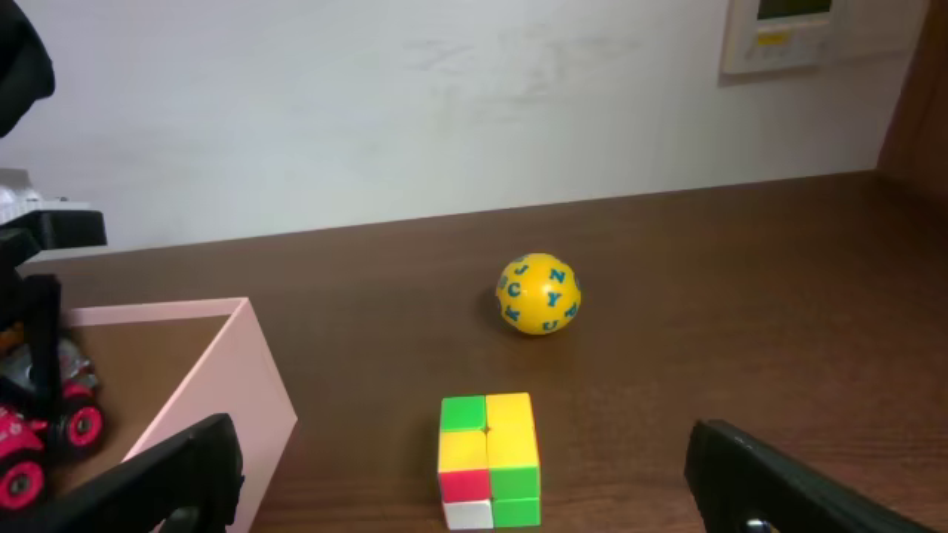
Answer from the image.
Operator: What's the distance between the colour cube at (x=489, y=456) and the ball at (x=538, y=286)?
Robot: ~151 millimeters
Operator: Estimate how far from the lens the ball at (x=538, y=286) is.
Robot: ~356 millimeters
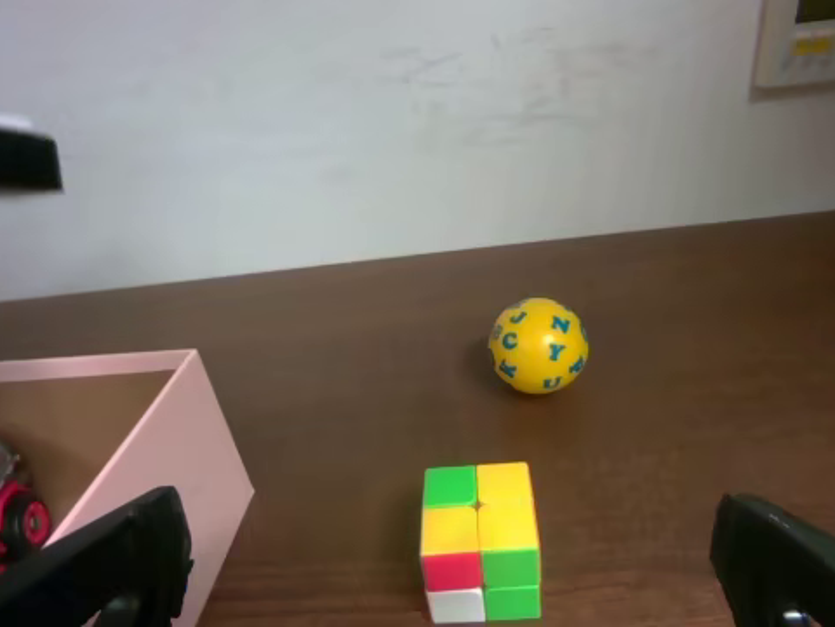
Operator: What's the distance between the colour cube at (x=480, y=539) and the ball at (x=538, y=337)?
Robot: ~151 millimeters
Operator: Estimate how far from the lens the ball at (x=538, y=337) is.
Robot: ~356 millimeters
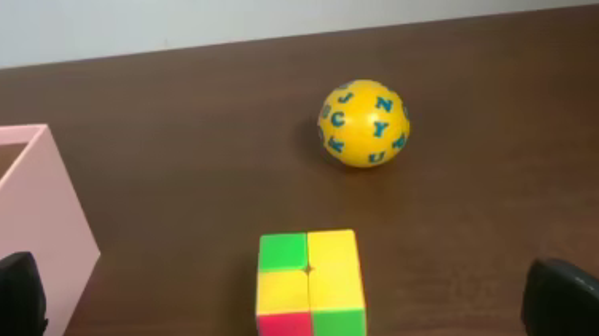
Operator: What's the distance between the ball at (x=364, y=115) and the colour cube at (x=311, y=298)?
Robot: ~151 millimeters
Operator: Estimate how far from the lens the ball at (x=364, y=115) is.
Robot: ~356 millimeters
